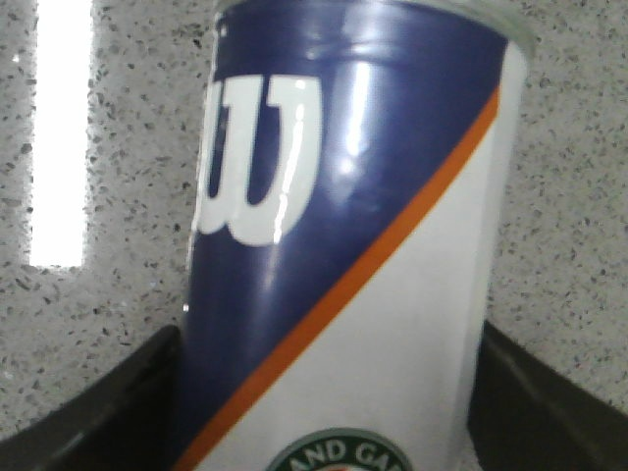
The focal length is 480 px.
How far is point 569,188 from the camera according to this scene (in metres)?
0.192

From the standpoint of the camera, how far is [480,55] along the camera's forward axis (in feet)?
0.283

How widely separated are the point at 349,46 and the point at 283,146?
0.020m

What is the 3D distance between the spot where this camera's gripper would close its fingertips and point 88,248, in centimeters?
8.0

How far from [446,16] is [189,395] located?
84 millimetres

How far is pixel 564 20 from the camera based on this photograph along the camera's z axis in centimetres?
18.6

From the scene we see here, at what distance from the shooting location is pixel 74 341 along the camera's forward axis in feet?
0.481

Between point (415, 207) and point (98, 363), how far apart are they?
0.114m

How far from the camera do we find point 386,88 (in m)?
0.082

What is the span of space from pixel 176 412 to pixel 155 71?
10.1 cm

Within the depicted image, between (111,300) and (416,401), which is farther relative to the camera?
(111,300)

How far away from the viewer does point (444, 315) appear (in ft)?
0.303

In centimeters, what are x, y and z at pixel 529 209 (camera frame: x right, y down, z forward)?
(8.4, -0.6, 18.7)

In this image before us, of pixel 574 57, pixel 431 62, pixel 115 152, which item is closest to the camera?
pixel 431 62

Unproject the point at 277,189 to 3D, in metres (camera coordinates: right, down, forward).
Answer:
(-0.006, -0.006, 0.086)

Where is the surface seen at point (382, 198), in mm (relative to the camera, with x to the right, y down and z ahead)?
(13, -4, 85)

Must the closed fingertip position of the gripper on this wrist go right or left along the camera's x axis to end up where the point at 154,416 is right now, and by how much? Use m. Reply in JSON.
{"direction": "left", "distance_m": 0.033}

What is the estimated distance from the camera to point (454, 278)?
0.093 m

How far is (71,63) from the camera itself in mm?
142

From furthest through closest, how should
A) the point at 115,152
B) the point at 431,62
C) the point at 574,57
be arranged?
the point at 574,57, the point at 115,152, the point at 431,62

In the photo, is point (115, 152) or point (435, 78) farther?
point (115, 152)

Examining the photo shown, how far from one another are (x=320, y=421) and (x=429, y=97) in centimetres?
6.1

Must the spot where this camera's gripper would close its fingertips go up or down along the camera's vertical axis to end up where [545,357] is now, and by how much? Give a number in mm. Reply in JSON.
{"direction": "down", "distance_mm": 21}

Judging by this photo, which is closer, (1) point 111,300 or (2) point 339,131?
(2) point 339,131

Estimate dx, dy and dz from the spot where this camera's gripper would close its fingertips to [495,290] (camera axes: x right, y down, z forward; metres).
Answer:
(0.067, -0.006, 0.069)

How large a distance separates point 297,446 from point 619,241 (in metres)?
0.173

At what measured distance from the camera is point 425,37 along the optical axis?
0.268ft
